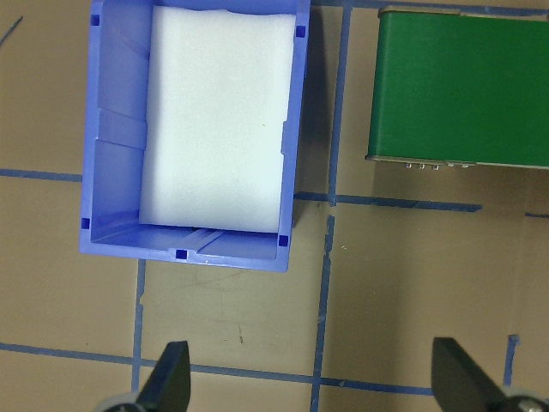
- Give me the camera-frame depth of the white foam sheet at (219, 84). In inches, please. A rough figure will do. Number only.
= 18
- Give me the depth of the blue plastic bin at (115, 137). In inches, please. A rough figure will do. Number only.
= 16
